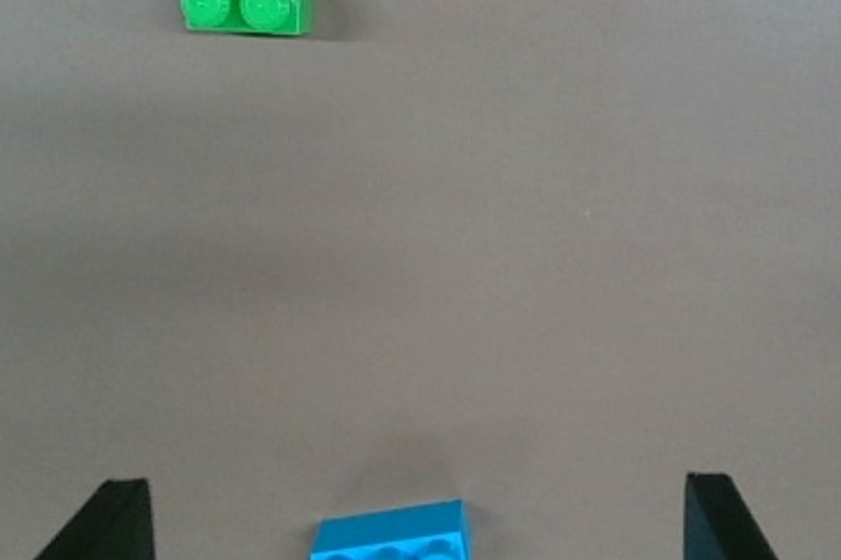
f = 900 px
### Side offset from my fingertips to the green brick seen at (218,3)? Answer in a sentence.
For the fingers to line up with the green brick seen at (218,3), the hand should shift 5.1 in to the left.

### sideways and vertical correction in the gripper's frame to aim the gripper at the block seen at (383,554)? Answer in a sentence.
The alignment correction needed for the block seen at (383,554) in the gripper frame is 2.0 in to the left and 8.6 in down.

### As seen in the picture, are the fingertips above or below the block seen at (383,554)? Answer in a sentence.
The fingertips appear above the block seen at (383,554) in the picture.

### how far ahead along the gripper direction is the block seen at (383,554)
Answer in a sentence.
The approach-axis offset between the TCP and the block seen at (383,554) is 14.6 in.

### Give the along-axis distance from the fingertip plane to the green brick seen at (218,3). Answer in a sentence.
The axial distance from the jaws to the green brick seen at (218,3) is 12.9 in.

